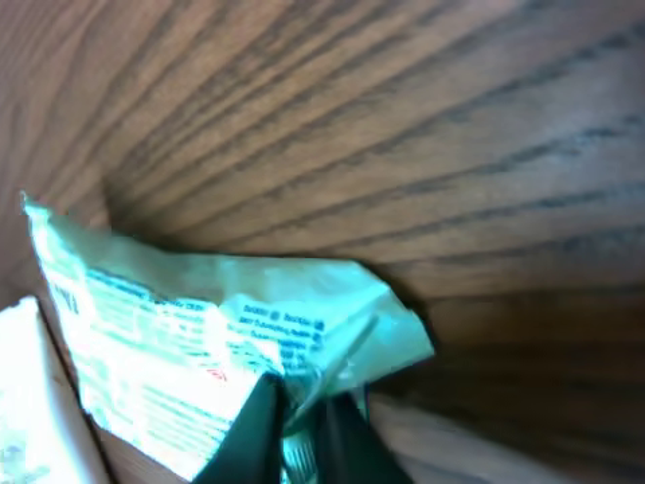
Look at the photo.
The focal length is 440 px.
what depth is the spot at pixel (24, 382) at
I'd estimate 236 millimeters.
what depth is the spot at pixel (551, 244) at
I'd estimate 70 millimeters.
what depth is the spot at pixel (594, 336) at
I'd estimate 70 millimeters.
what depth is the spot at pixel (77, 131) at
I'd estimate 156 millimeters.
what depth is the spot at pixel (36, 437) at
I'd estimate 231 millimeters.
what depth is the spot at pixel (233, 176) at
I'd estimate 111 millimeters.
